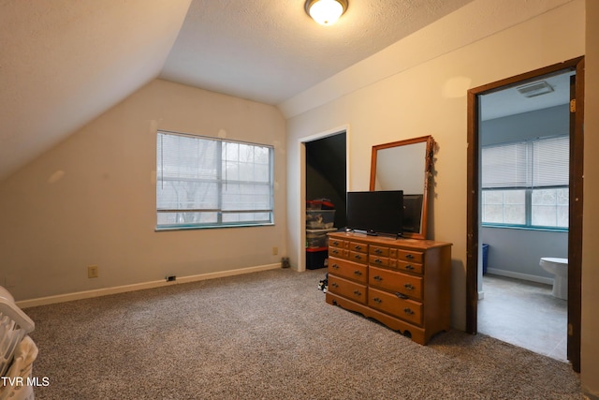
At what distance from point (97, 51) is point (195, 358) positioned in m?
2.20

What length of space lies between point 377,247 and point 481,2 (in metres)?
2.07

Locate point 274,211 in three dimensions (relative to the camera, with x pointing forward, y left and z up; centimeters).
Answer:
(450, 40, -18)

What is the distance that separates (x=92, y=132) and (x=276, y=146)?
7.92ft

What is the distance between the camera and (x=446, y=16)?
89.5 inches

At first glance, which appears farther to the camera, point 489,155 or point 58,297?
point 489,155

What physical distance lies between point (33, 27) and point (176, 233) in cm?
280

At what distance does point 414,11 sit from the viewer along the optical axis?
2.22 metres

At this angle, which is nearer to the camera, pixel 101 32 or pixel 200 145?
pixel 101 32

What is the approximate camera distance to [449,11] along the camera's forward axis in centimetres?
223

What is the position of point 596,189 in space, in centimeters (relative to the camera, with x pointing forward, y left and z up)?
(160, -171, 6)

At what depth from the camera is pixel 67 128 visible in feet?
9.08

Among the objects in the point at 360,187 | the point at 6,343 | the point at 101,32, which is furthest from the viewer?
the point at 360,187

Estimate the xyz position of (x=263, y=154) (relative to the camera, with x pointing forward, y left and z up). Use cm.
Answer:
(448, 58, 74)

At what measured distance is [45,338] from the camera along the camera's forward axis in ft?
7.16

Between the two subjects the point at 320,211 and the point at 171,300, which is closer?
the point at 171,300

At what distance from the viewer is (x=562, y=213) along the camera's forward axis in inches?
154

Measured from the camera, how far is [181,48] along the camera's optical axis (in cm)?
278

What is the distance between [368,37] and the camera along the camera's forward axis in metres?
2.58

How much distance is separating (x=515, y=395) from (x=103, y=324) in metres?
3.09

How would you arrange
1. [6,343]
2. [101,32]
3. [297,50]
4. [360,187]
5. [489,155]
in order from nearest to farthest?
[6,343] < [101,32] < [297,50] < [360,187] < [489,155]

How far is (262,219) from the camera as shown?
4500 millimetres

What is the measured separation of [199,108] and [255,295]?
260 centimetres
